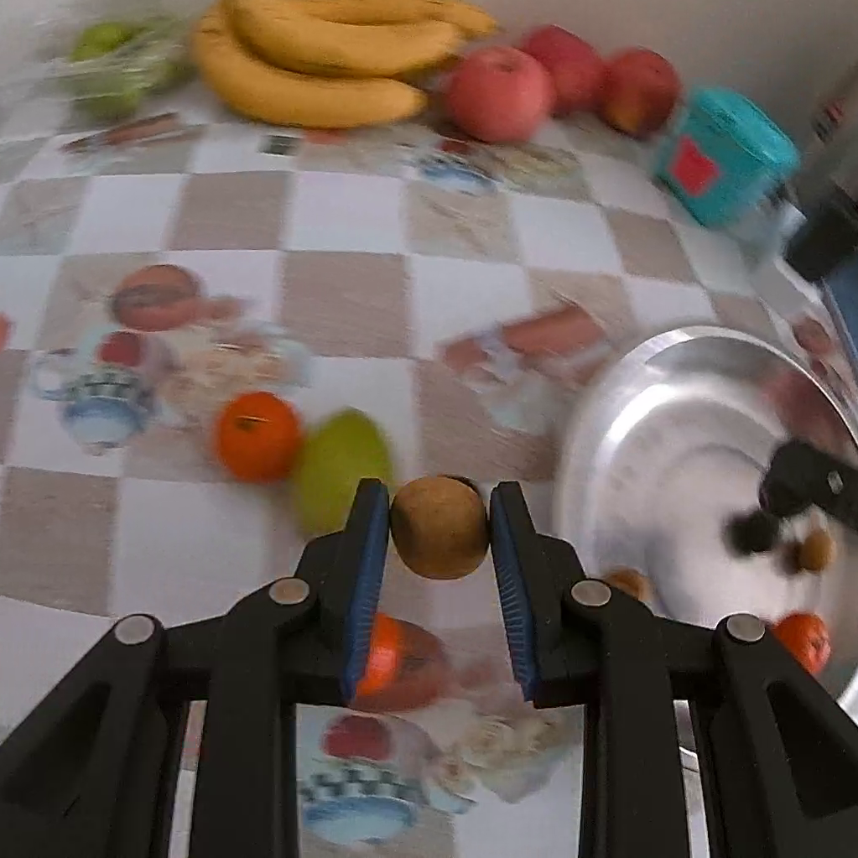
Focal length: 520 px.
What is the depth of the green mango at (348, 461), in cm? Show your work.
Actual size ≈ 4.4 cm
Edges: (291, 504), (386, 434)
Size in the image = √((386 − 291)² + (504 − 434)²) = 118 px
Distance from the camera = focal length × actual size ÷ size in the image = 520 × 4.4 ÷ 118 = 19.4 cm
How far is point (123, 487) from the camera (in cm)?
18.8
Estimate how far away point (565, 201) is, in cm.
32.3
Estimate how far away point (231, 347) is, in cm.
22.9
